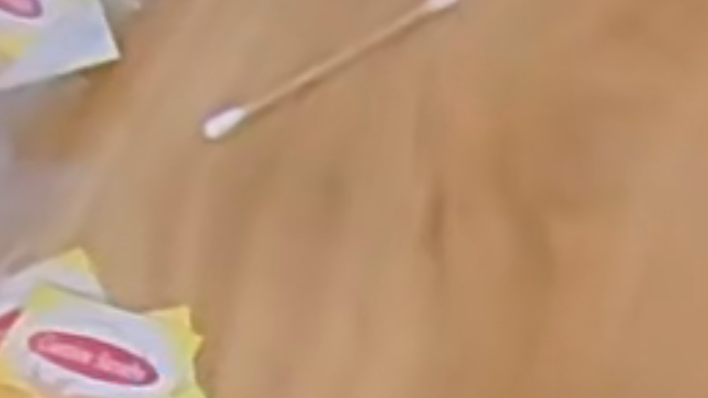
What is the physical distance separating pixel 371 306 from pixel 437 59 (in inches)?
3.05

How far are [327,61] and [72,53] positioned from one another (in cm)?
6.1

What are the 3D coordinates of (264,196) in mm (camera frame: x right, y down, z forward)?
(-20, -1, 407)

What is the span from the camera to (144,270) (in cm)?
39.5

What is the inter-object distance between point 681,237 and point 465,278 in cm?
4.9

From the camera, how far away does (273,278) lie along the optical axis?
391 millimetres

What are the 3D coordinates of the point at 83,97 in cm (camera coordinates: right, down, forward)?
(-6.3, -2.4, 42.3)

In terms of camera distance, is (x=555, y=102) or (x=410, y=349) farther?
(x=555, y=102)

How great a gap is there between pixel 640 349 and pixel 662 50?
0.091 metres

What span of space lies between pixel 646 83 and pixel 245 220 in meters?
0.102

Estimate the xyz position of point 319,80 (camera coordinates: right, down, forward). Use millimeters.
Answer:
(-8, -29, 431)

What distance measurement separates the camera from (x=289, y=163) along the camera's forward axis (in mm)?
413

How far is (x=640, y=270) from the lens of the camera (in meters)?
0.384

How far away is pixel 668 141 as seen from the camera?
0.409m

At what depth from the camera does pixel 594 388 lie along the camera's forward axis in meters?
0.362

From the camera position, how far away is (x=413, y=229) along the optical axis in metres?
0.397

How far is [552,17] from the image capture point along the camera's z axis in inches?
17.21

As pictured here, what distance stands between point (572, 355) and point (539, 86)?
0.265 ft

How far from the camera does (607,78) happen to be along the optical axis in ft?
1.389
